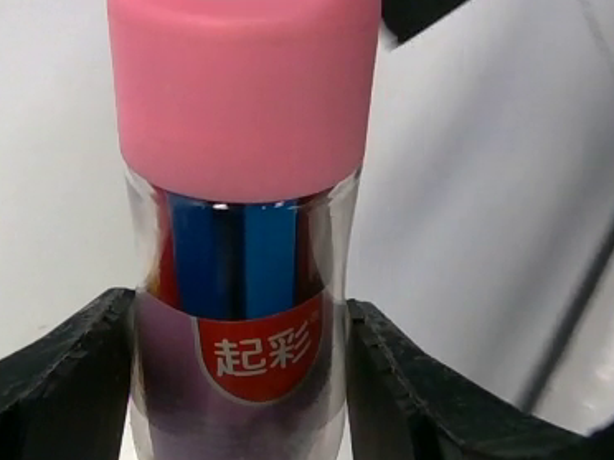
distant one of pixel 448,325, the pink-capped tube seen at 240,249: pixel 448,325
line length the pink-capped tube seen at 240,249 to pixel 377,185 (cm): 33.6
pixel 510,23 behind pixel 212,414 (depth) (cm): 33.7
pixel 377,185 distance to camera (cm): 43.7
Euclidean distance pixel 212,414 to pixel 274,422 (cm): 1.3
pixel 274,422 camera depth (cm): 13.0
depth reading for pixel 428,17 (cm): 14.1
